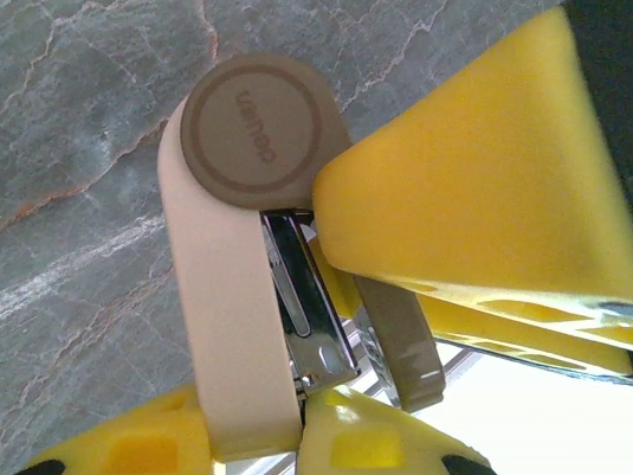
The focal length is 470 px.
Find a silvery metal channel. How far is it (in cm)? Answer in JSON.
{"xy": [302, 289], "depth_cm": 8.2}
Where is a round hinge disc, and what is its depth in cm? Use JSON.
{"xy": [258, 129], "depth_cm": 6.8}
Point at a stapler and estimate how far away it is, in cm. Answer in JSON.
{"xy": [227, 300], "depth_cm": 7.1}
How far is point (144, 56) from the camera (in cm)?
13.3
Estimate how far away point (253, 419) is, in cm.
7.3
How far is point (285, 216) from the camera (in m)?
0.078
